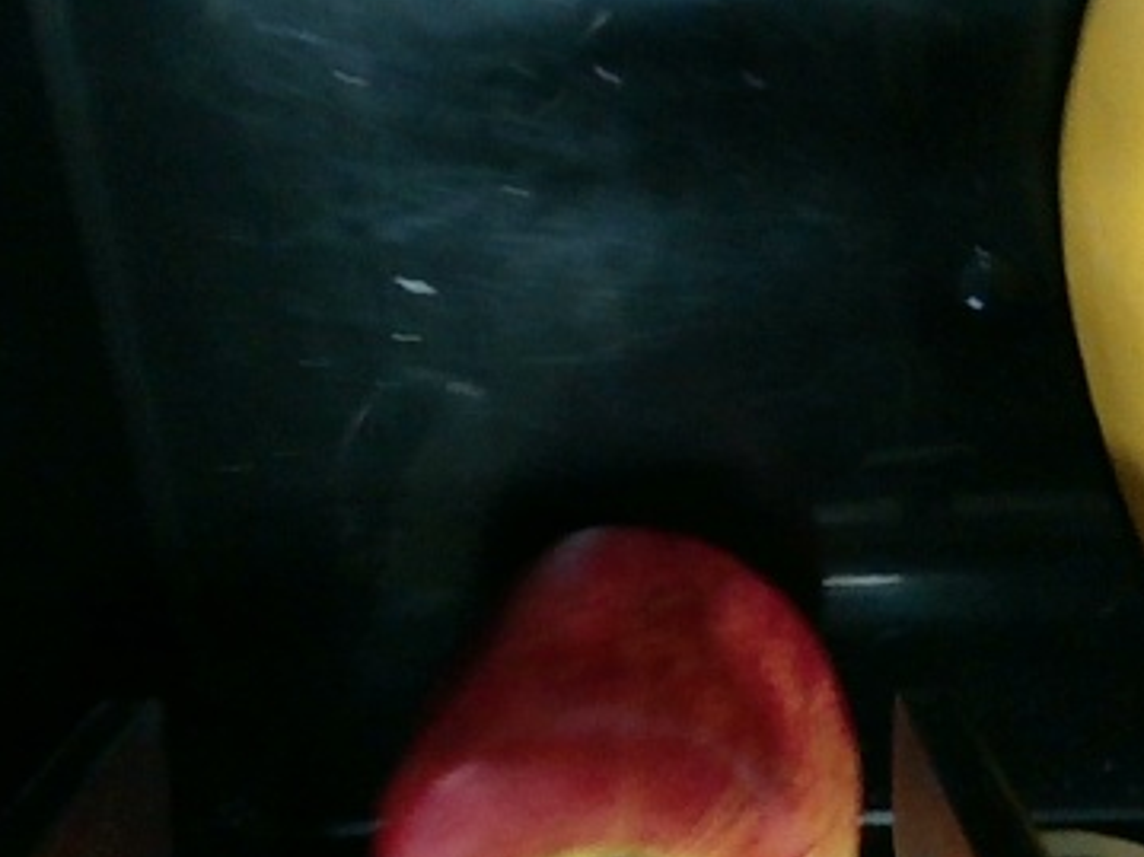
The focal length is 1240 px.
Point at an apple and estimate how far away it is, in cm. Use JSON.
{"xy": [622, 813], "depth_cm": 16.4}
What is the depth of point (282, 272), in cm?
20.6
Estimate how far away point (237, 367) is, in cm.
21.2
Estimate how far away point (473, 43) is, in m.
0.192
